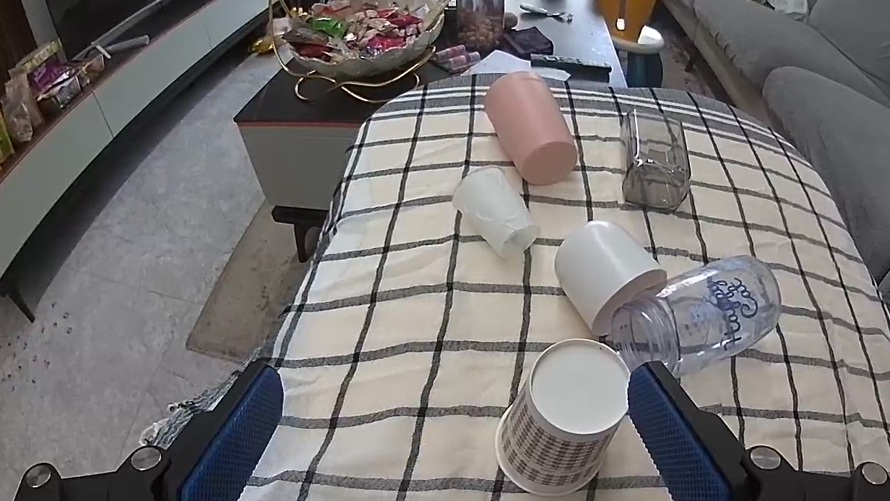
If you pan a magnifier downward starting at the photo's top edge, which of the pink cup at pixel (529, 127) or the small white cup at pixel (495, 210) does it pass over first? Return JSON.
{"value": "the pink cup"}
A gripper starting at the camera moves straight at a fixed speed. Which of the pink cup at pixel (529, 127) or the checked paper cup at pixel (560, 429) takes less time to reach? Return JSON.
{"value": "the checked paper cup"}
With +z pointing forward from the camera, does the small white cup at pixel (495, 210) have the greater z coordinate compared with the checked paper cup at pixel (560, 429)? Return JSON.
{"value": "yes"}
